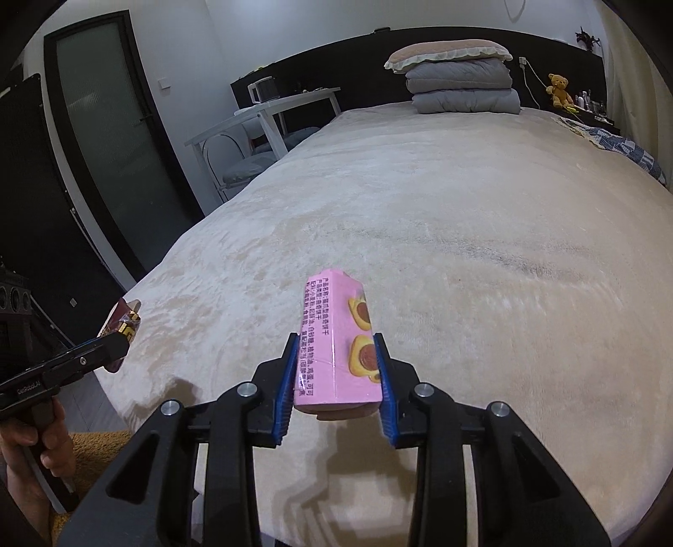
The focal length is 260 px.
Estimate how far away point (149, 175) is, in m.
1.222
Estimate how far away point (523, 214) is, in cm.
27.1
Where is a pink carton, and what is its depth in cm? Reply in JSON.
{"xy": [337, 367], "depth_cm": 9.1}
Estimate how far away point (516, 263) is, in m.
0.224
